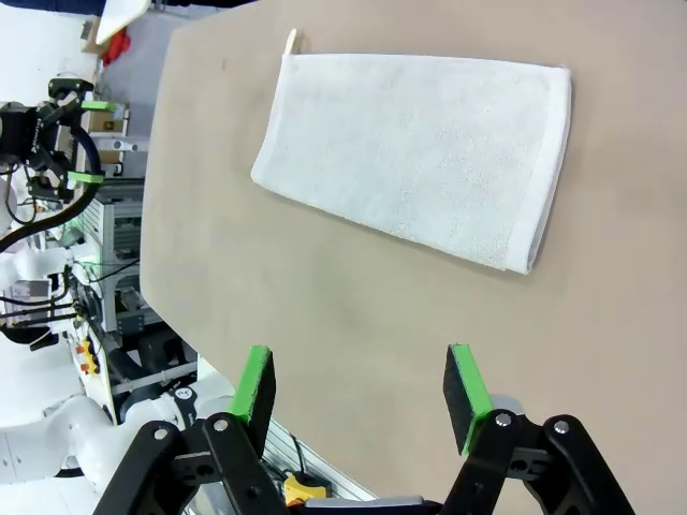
From where the picture was taken, the point at (385, 267) is about 39.3 centimeters away.
The depth of the point at (330, 135) is 42.1 centimeters.
The picture puts the point at (230, 37) at a depth of 52.8 centimeters.
Relative to the camera, the point at (603, 443) sits at a depth of 26.3 centimeters.
The distance from the camera to the point at (366, 474) comes out to 44.1 centimeters.
From the camera's viewpoint, the farther of the point at (212, 259) and the point at (632, 488) is the point at (212, 259).
The estimated distance from the point at (330, 135) to the point at (230, 37) is 29.8 centimeters.
